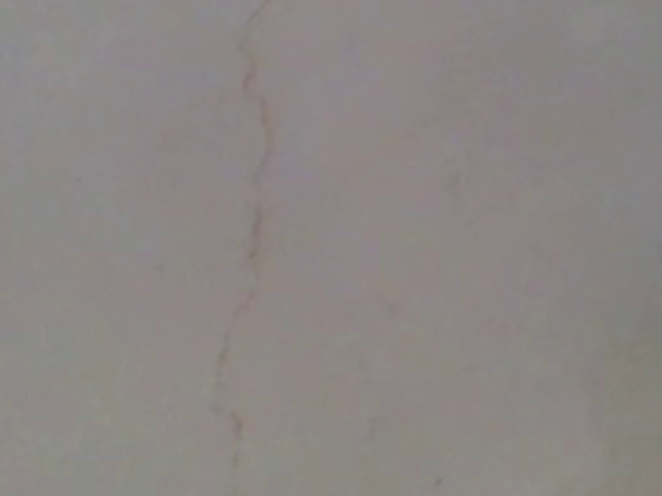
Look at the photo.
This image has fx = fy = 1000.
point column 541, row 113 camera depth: 30.7 cm
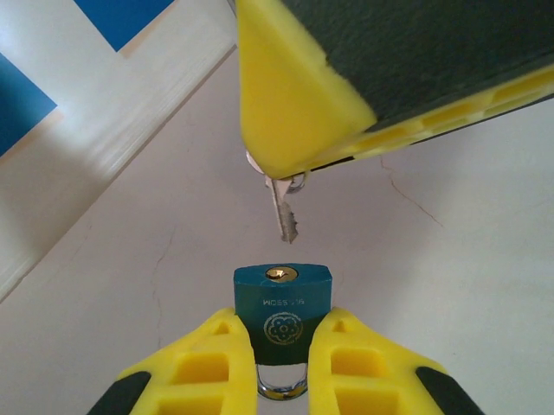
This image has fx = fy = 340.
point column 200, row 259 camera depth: 35.2 cm
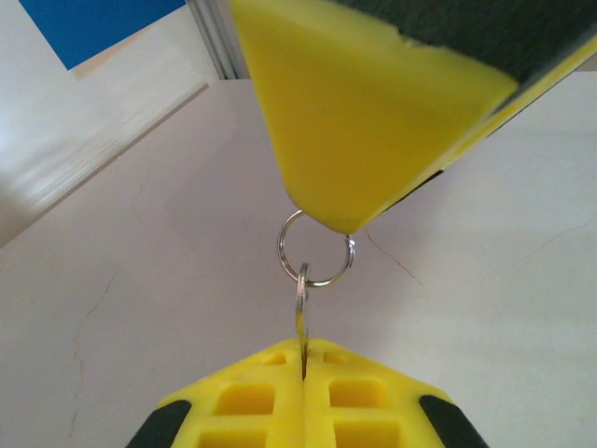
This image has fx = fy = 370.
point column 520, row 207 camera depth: 28.4 cm
